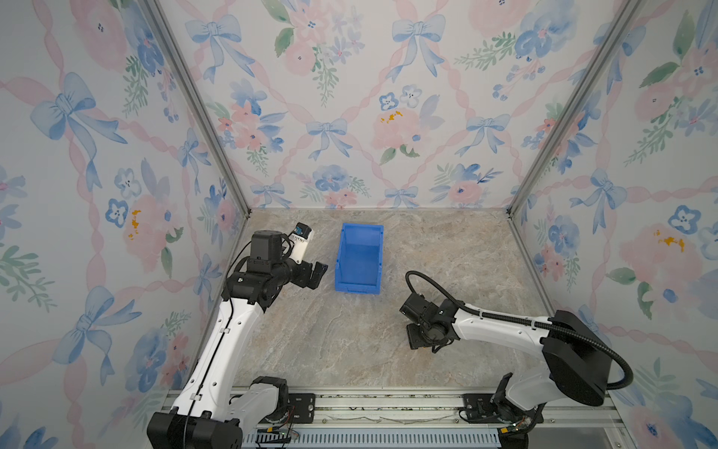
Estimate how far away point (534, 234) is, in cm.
110.6
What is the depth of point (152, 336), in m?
0.713
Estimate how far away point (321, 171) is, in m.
1.109
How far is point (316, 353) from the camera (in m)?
0.855
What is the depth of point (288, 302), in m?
0.957
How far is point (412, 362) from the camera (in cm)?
83.2
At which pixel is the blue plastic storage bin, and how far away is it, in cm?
(364, 243), 110.8 cm
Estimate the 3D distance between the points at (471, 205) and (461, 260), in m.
0.316
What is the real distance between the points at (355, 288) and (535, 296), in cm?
62.6
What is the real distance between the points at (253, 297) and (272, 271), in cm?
8.1
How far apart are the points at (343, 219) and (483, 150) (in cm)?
60.3
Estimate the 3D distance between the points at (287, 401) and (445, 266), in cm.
67.5
